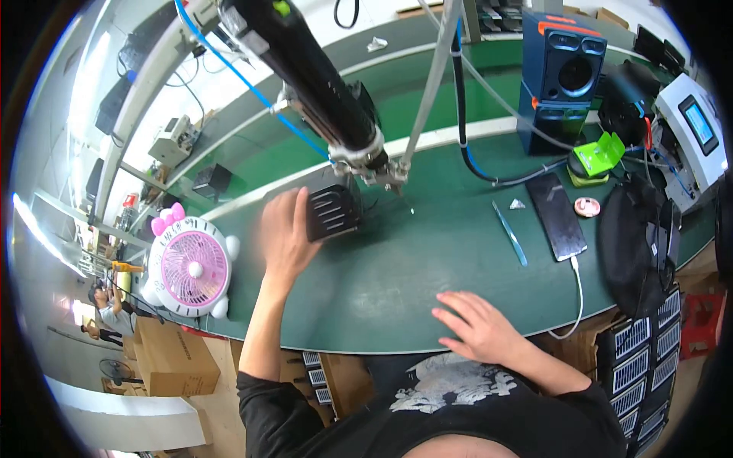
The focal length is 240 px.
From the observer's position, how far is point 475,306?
0.29 metres

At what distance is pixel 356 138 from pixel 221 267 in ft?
1.84

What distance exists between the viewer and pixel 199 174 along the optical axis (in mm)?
724

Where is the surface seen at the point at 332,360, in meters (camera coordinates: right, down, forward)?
(-0.114, 0.353, 0.558)

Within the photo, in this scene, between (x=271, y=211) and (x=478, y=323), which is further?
(x=271, y=211)

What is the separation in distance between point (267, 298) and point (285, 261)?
2.82 inches

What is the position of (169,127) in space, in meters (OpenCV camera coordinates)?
(-1.255, -0.621, 0.912)

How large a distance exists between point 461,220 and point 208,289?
2.282ft

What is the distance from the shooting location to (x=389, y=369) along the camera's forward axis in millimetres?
471

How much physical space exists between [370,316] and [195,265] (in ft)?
1.42

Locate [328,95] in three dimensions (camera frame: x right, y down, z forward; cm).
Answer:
(-3.3, -9.6, 14.7)

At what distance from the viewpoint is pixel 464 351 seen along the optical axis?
0.967 ft

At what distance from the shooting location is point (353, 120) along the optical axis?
0.17m

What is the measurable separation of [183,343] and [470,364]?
2074mm

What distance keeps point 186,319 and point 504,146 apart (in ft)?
3.38

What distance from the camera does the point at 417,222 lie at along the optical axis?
429mm

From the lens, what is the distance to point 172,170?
1.22 meters

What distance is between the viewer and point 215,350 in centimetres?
157.4

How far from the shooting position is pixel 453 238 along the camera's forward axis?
1.288 ft
